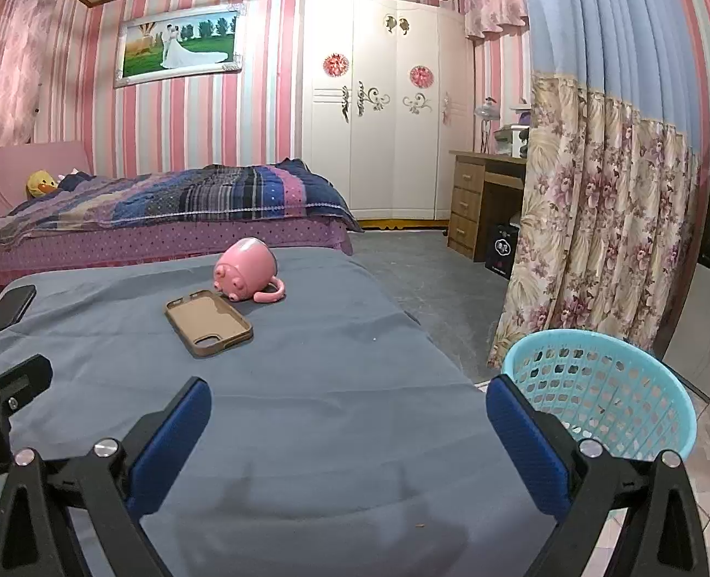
Question: please estimate depth for the table near 291,412
Answer: 0.9 feet.

Question: Along the viewing direction, how far away is the spot at 438,153?
Answer: 9.1 feet.

Question: What depth does the camera see the spot at 474,347 at?
Answer: 4.1 feet.

Question: From the camera's point of view, is the spot at 588,251 or the spot at 243,144 farther away?
Answer: The spot at 243,144.

Question: Which is closer to the camera if you compare the spot at 345,408 and the spot at 427,0?
Answer: The spot at 345,408.

Question: What depth would a depth sensor at the camera report for the spot at 196,219?
Answer: 4.0 feet.

